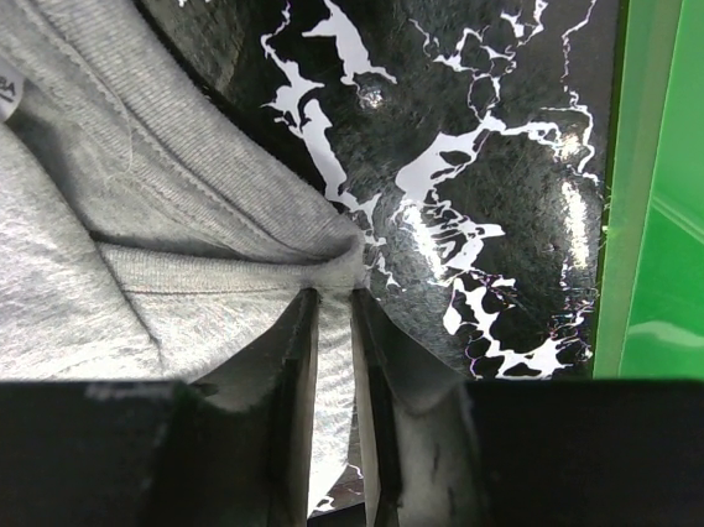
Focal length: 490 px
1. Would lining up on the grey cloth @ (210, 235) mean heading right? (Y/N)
N
